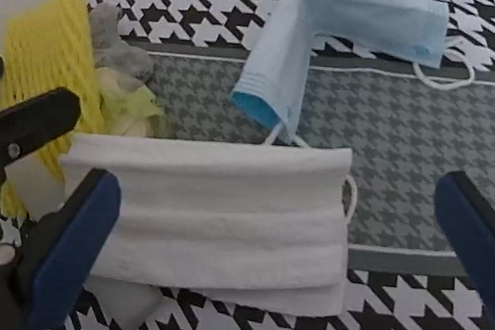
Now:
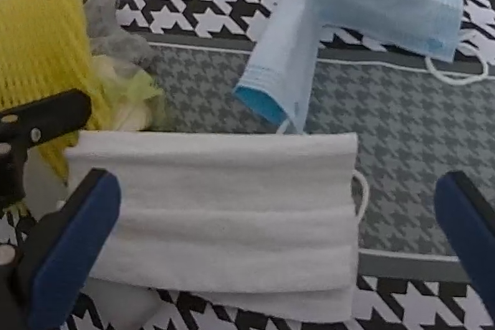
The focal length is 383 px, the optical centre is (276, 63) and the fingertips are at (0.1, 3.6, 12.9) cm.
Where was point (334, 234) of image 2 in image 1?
[326, 234]
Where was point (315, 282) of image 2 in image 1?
[309, 279]
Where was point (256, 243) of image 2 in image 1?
[252, 243]
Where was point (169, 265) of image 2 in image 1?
[168, 264]
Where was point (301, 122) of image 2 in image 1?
[294, 126]
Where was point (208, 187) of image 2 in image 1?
[205, 189]
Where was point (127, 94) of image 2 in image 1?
[128, 107]
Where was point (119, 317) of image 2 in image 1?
[122, 312]
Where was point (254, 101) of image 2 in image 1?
[250, 106]
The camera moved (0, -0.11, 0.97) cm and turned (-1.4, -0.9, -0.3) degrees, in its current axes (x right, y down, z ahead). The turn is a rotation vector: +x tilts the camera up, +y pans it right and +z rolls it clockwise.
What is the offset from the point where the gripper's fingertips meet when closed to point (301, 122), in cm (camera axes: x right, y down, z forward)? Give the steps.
Match in image 1: (294, 126)
Lens distortion: small
Corrected for the turn = (294, 126) rotated by (1.4, 0.9, 0.3) degrees = (300, 117)
Parallax in y = 117 - 122 = -5 px, too small to triangulate
Depth by eye ≈ 16.6 cm
Right of the camera = (x - centre x) · depth / focal length = (301 - 276) · 16.6 / 383 = 1.1 cm
Down from the camera = (y - centre y) · depth / focal length = (122 - 63) · 16.6 / 383 = 2.6 cm
Offset = (right, down, depth) - fingertips = (1.1, 2.6, 16.6) - (0.1, 3.6, 12.9) = (1.0, -1.0, 3.7) cm
Would closing now pinch that exact spot? no
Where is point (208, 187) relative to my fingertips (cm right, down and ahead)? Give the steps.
Match in image 1: (205, 189)
Lens distortion: small
Corrected for the turn = (205, 189) rotated by (1.4, 0.9, 0.3) degrees = (211, 178)
Parallax in y = 178 - 187 = -9 px, too small to triangulate
Depth by eye ≈ 13.4 cm
Right of the camera ≈ -2.5 cm
Down from the camera ≈ 4.6 cm
Offset = (right, down, depth) - fingertips = (-2.5, 4.6, 13.4) - (0.1, 3.6, 12.9) = (-2.6, 1.0, 0.5) cm
Would closing now pinch that exact spot? maybe
